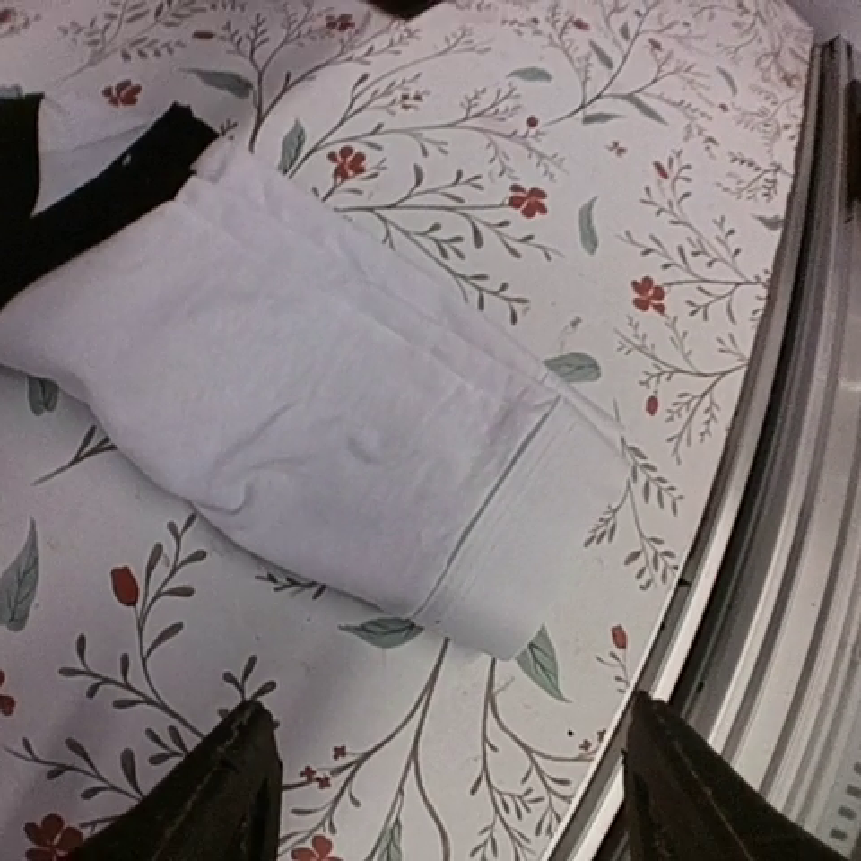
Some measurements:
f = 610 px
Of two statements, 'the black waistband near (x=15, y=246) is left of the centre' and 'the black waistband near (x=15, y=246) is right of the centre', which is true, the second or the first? the first
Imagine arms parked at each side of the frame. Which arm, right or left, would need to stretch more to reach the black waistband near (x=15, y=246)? right
